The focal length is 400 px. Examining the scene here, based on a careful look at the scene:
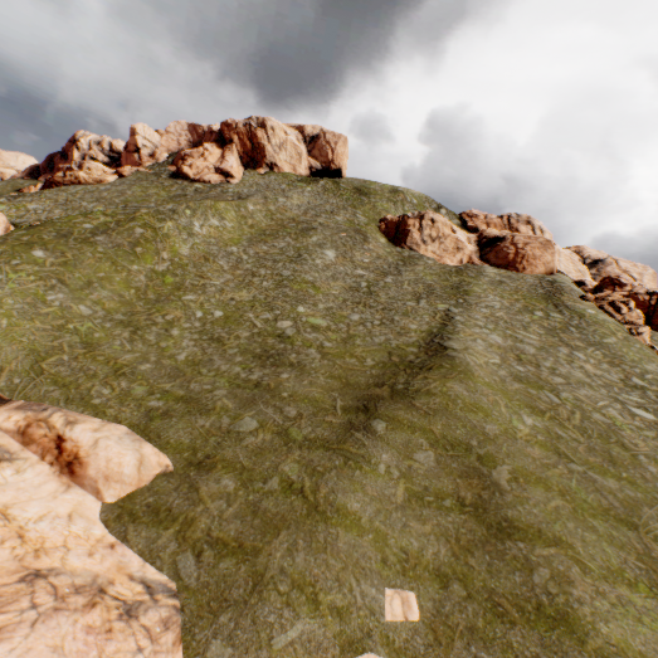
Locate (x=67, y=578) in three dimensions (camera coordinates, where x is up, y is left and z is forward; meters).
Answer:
(-6.59, 6.97, 10.94)

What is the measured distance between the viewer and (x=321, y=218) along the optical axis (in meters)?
60.6

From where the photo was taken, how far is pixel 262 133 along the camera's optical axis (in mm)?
76379

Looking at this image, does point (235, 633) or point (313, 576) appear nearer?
point (235, 633)

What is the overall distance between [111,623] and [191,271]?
31.7m

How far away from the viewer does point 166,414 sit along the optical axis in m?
21.1

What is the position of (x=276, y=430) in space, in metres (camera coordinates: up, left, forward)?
(-4.94, 2.60, 19.95)

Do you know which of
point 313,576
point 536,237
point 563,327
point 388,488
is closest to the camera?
point 313,576

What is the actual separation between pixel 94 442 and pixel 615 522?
68.8ft

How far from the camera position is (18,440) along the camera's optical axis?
15837mm

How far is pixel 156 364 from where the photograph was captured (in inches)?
1008

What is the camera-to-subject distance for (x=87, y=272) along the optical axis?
31.8m

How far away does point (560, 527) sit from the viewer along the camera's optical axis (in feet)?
51.7

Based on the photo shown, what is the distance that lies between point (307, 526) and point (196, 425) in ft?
27.7

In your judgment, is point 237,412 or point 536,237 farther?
point 536,237

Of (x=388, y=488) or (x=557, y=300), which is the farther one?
(x=557, y=300)

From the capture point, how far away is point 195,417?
20.9 m

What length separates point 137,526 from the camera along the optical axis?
47.2 ft

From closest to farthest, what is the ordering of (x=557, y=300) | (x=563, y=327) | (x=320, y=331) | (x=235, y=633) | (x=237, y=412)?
(x=235, y=633) < (x=237, y=412) < (x=320, y=331) < (x=563, y=327) < (x=557, y=300)

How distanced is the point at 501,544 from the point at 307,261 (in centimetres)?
3457

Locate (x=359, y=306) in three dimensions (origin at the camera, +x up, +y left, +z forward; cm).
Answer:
(219, -277, 3706)

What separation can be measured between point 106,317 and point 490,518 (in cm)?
2709

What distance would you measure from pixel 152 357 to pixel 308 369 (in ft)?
33.4
